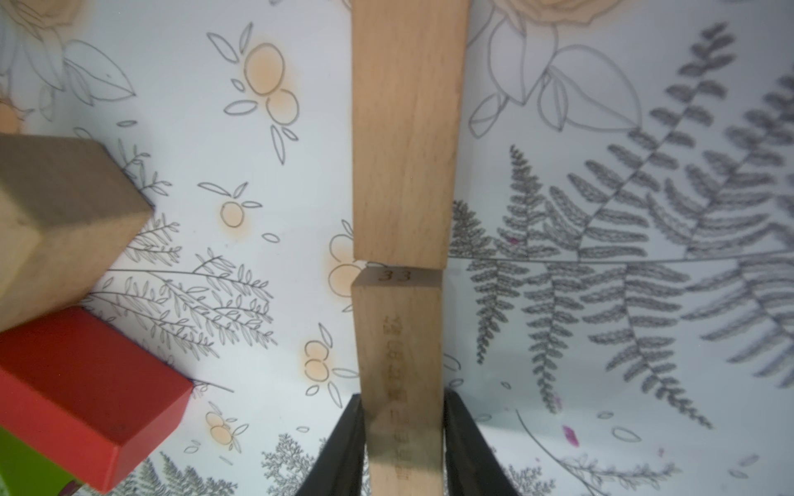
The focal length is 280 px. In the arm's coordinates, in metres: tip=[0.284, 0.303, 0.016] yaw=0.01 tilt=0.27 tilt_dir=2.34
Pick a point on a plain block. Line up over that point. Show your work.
Plain block: pixel (399, 343)
Spot straight below the gripper: (402, 408)
Gap right in the image ~ 0.001 m
Gap up in the image ~ 0.030 m
Image right, in the arm's axes = (cos(yaw), sin(yaw)) = (cos(0.01), sin(0.01)) = (1.000, 0.010)
Image up, in the arm's axes = (-sin(yaw), cos(yaw)) = (-0.010, 1.000)
Move = gap right * image right + gap up * image up = 0.001 * (1.000, 0.010) + 0.030 * (-0.010, 1.000) = (0.001, 0.030) m
Target = tip + move = (0.284, 0.303) + (0.001, 0.030) = (0.285, 0.333) m
Distance to move = sqrt(0.001**2 + 0.030**2) = 0.030 m
Lined up before moving (within 0.02 m)? 0.030 >= 0.02, so no
